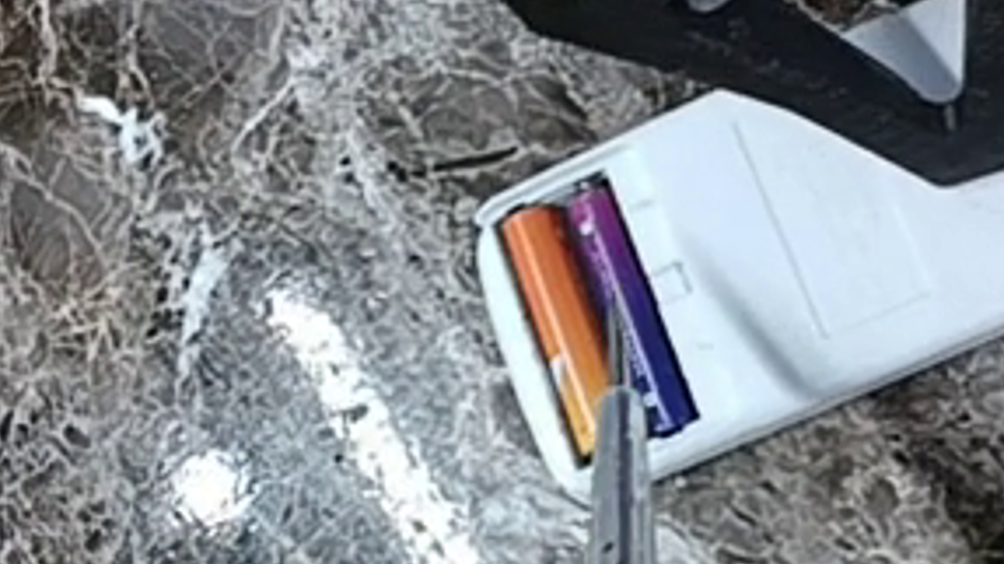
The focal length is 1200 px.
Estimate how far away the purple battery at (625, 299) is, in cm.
19.7
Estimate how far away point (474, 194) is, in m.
0.219
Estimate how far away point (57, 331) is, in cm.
24.5
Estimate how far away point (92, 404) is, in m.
0.240
